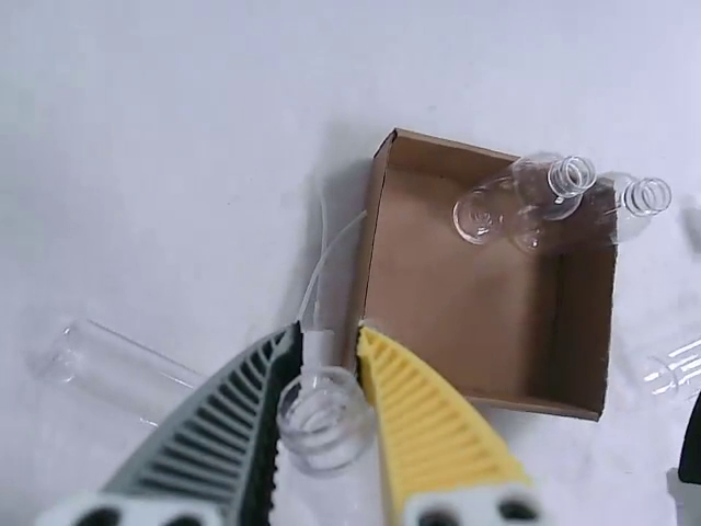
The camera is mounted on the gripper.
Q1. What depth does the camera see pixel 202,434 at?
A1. Around 92 mm.

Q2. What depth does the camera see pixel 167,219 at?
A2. Around 300 mm.

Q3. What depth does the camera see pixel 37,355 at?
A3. Around 284 mm.

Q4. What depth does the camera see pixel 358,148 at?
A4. Around 334 mm.

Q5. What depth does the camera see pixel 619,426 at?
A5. Around 376 mm.

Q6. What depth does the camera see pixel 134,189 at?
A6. Around 297 mm.

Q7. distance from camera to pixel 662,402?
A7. Around 386 mm.

